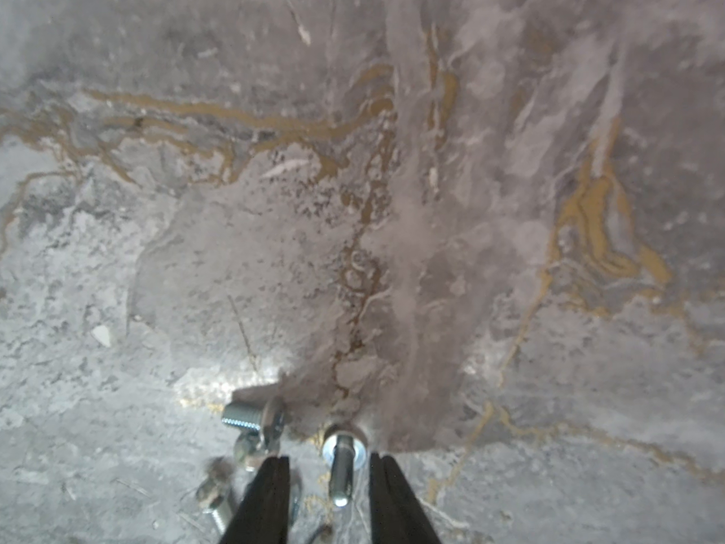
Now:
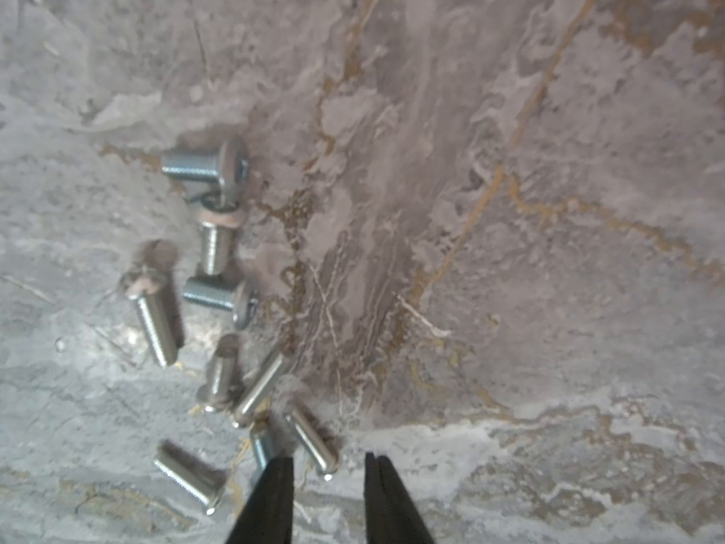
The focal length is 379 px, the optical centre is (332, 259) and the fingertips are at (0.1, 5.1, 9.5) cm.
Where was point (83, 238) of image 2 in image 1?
[170, 456]
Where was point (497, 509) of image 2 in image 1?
out of view
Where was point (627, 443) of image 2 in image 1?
out of view
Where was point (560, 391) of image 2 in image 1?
out of view
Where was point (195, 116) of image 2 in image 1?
[244, 378]
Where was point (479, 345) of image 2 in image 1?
[496, 535]
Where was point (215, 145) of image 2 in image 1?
[260, 401]
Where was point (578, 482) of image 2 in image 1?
out of view
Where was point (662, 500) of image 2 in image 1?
out of view
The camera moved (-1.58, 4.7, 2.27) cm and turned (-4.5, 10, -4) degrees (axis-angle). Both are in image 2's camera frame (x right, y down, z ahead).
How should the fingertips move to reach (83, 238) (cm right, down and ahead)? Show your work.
Same point in image 1: (170, 456)
Lens distortion: small, but non-square pixels can throw off triangulation
Depth by eye ≈ 8.5 cm
Right of the camera = (x - centre x) * depth / focal length = (83 - 332) * 8.5 / 379 = -5.6 cm
Down from the camera = (y - centre y) * depth / focal length = (238 - 259) * 8.5 / 379 = -0.5 cm
Offset = (right, down, depth) - fingertips = (-5.6, -0.5, 8.5) - (0.1, 5.1, 9.5) = (-5.7, -5.6, -1.0) cm
Would closing now pinch that exact spot? no
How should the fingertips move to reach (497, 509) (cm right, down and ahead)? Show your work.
Same point in image 1: out of view, so can't triangulate
Depth by eye ≈ 12.1 cm
Right of the camera ≈ 5.3 cm
Down from the camera ≈ 7.5 cm
Offset = (right, down, depth) - fingertips = (5.3, 7.5, 12.1) - (0.1, 5.1, 9.5) = (5.2, 2.4, 2.6) cm
Would closing now pinch that exact spot? no
